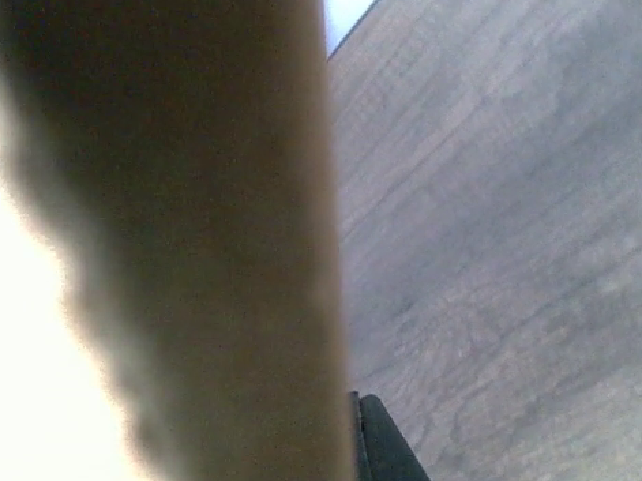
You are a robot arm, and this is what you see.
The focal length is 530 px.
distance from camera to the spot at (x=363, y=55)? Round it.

0.40 meters

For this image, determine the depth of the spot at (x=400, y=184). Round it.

0.32 meters

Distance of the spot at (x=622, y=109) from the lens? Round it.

0.22 meters

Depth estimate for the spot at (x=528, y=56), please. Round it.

0.27 meters

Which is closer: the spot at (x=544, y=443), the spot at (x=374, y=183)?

the spot at (x=544, y=443)

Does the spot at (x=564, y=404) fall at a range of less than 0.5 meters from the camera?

yep

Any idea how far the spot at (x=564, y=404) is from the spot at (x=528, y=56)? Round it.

0.17 meters

